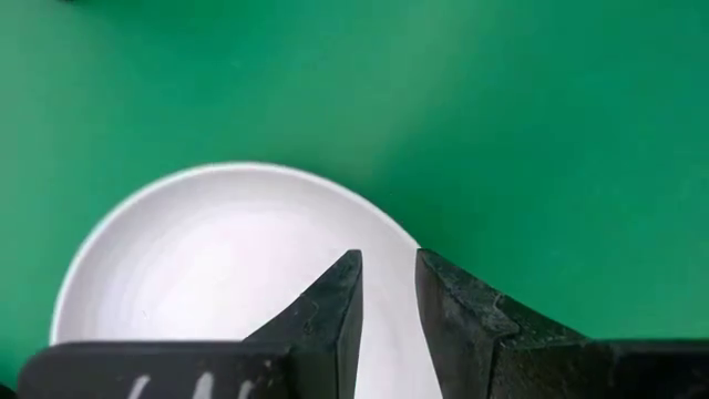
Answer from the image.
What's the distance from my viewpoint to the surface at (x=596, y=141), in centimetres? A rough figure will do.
17 cm
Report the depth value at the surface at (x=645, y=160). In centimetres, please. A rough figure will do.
17 cm
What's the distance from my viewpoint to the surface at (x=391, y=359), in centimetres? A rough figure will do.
19 cm
